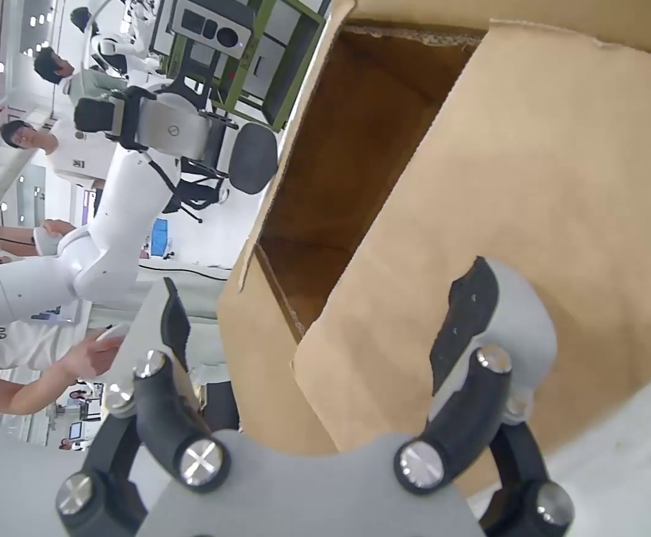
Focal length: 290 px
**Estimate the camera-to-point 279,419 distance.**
24.4 centimeters

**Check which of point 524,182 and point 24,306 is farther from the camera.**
point 24,306

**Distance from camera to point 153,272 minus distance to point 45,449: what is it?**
45.2 centimeters

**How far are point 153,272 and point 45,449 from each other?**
51.6 centimeters

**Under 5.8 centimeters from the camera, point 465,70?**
no

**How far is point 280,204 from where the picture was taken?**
33.9 centimeters

